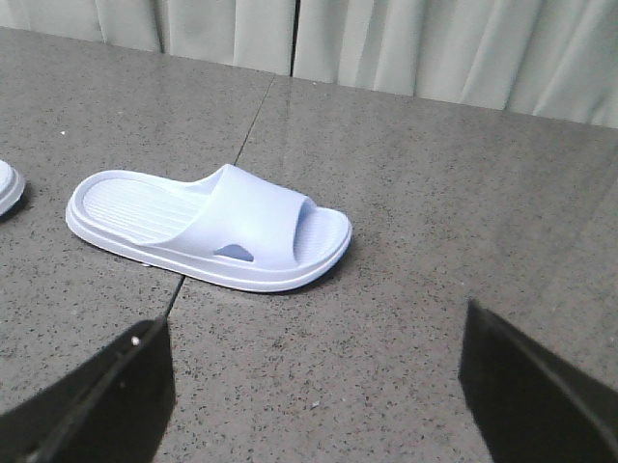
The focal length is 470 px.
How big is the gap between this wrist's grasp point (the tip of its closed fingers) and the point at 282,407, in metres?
0.213

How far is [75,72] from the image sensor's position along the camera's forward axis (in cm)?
64.6

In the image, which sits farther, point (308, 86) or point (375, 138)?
point (308, 86)

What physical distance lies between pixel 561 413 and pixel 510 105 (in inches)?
28.83

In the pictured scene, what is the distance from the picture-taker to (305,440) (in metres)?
0.295

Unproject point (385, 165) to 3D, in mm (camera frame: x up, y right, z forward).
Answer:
(65, 94, 558)

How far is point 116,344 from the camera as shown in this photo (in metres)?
0.098

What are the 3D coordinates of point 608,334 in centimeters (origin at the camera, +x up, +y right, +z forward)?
(-9.3, 24.7, 39.1)

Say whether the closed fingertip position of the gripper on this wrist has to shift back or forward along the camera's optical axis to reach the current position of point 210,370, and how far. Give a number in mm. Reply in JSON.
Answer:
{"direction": "forward", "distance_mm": 207}

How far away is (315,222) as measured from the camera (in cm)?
42.1

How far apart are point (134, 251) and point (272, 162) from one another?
0.661 feet

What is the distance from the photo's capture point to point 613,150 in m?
0.660

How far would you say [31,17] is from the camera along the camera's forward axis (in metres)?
0.722

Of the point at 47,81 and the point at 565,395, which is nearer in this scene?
the point at 565,395

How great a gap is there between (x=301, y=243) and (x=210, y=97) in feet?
1.075

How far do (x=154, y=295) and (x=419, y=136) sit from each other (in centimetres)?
40.5

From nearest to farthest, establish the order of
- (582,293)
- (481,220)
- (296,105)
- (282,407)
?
(282,407), (582,293), (481,220), (296,105)

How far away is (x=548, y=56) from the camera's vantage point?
0.681 m

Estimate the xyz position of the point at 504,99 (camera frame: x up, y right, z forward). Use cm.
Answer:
(18.0, 29.6, 71.4)

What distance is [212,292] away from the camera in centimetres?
37.7

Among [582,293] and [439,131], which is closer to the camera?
[582,293]

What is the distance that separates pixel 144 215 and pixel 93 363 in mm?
326

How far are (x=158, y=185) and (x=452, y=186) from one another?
31.8 cm

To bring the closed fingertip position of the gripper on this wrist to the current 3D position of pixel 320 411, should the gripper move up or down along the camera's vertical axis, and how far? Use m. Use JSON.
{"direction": "down", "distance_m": 0.092}

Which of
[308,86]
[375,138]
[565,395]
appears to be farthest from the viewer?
[308,86]

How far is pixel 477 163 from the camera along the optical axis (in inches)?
23.14

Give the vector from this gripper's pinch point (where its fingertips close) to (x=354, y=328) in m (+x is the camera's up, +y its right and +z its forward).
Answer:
(-0.051, 0.035, 0.249)
